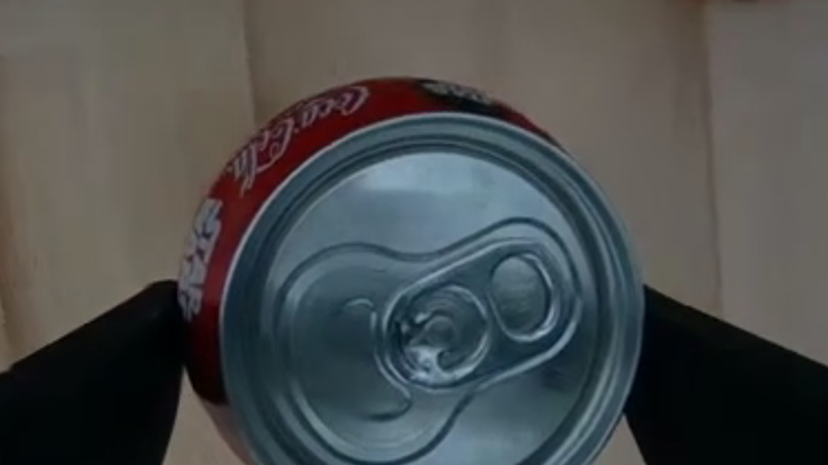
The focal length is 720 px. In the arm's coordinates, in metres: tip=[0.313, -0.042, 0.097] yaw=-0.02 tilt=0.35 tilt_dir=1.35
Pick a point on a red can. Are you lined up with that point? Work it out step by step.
Red can: at (423, 313)
Spot straight below the gripper: (404, 322)
Gap right in the image ≈ 0.000 m
Gap up in the image ≈ 0.004 m
Image right, in the arm's axes = (cos(yaw), sin(yaw)) = (cos(-0.02), sin(-0.02)) = (1.000, -0.020)
Image up, in the arm's axes = (-sin(yaw), cos(yaw)) = (0.020, 1.000)
Move = gap right × image right + gap up × image up = 0.000 × (1.000, -0.020) + 0.004 × (0.020, 1.000) = (0.000, 0.004) m
New position = tip + move = (0.313, -0.042) + (0.000, 0.004) = (0.313, -0.038) m
Length of the move = √(0.000² + 0.004²) = 0.004 m
Lined up (within 0.02 m)? 0.004 < 0.02, so yes
